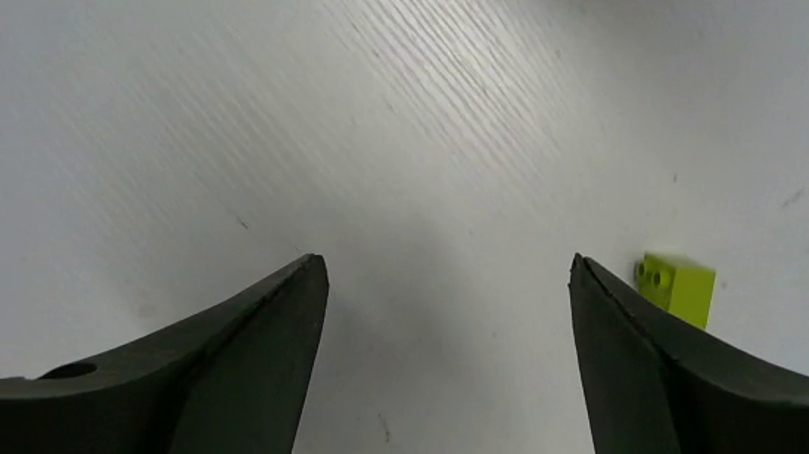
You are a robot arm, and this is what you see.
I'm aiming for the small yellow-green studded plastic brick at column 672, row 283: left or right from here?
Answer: Right, I think.
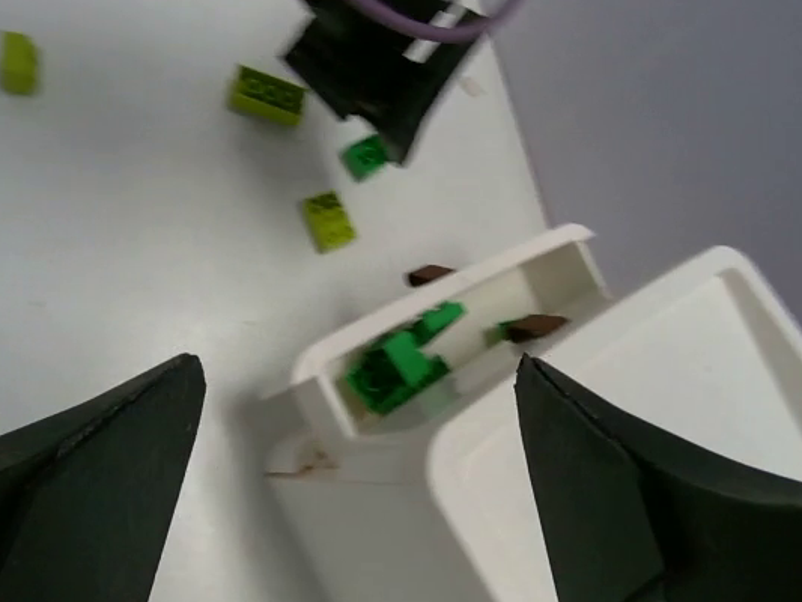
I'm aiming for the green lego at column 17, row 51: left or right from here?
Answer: Left, I think.
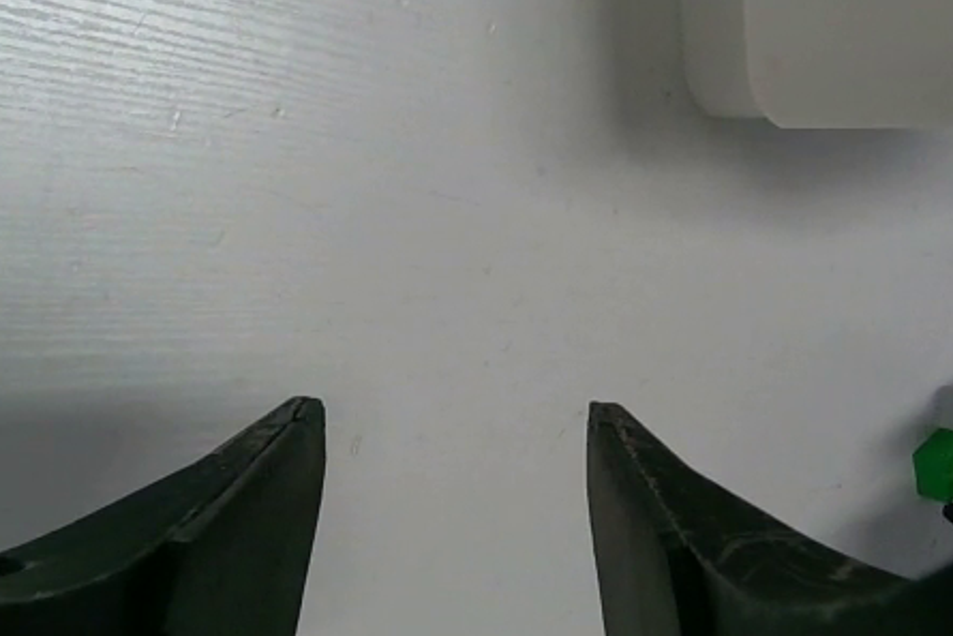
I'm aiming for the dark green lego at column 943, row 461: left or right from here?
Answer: Right, I think.
